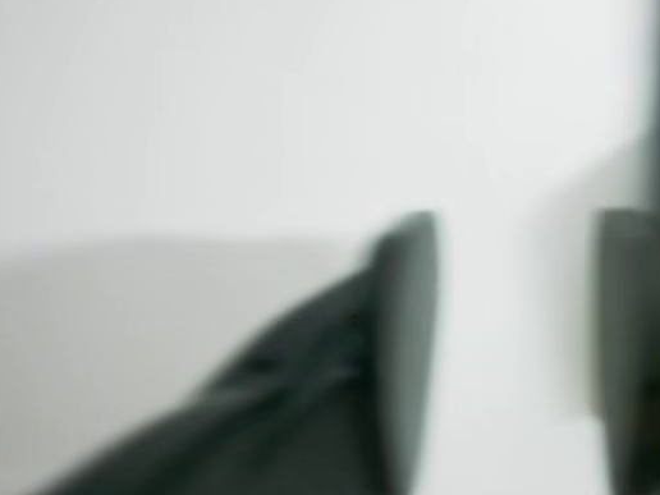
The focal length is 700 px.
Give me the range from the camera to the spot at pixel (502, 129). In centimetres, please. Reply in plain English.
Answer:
The camera sees the spot at pixel (502, 129) at a depth of 15.4 centimetres.
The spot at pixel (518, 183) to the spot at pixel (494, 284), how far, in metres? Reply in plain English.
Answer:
Measured in 3D, the distance from the spot at pixel (518, 183) to the spot at pixel (494, 284) is 0.023 metres.
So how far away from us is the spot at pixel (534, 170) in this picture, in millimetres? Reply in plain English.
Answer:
Measured from the camera, the spot at pixel (534, 170) is 151 millimetres away.
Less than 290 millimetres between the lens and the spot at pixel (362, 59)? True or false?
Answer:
true
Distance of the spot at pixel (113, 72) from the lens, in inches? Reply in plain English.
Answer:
The spot at pixel (113, 72) lies at roughly 6.9 inches from the camera.
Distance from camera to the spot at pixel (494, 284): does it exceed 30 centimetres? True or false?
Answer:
false
